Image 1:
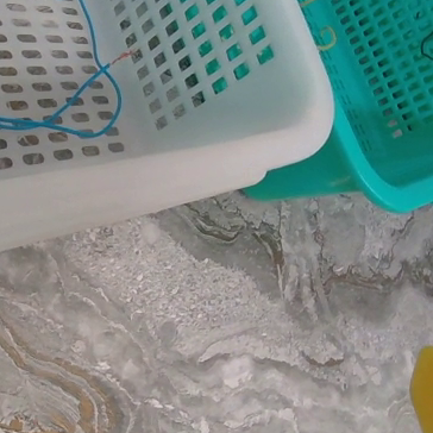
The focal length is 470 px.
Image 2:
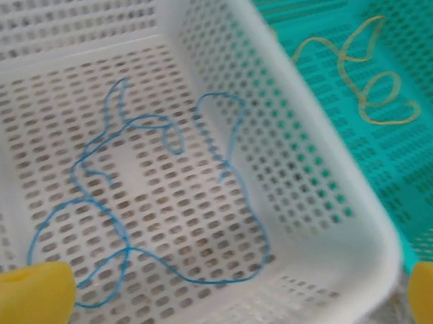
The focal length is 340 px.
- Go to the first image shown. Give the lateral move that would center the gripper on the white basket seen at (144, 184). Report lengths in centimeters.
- 1 cm to the left.
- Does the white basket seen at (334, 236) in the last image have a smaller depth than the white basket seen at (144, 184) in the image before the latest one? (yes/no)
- No.
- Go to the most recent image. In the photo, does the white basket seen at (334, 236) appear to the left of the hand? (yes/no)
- No.
